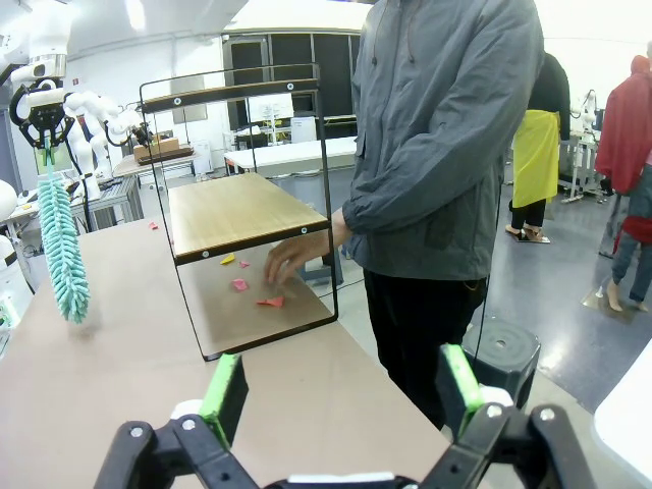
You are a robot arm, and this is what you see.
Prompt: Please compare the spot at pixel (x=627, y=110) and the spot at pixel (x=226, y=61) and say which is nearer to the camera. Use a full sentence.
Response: Looking at the spot at pixel (x=627, y=110) and the spot at pixel (x=226, y=61), what sits nearer the lens is the spot at pixel (x=627, y=110).

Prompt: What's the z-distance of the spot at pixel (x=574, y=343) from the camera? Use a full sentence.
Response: The spot at pixel (x=574, y=343) lies at roughly 1.55 metres from the camera.

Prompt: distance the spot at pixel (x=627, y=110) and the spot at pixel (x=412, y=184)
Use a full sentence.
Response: The 3D distance between the spot at pixel (x=627, y=110) and the spot at pixel (x=412, y=184) comes to 1.79 metres.

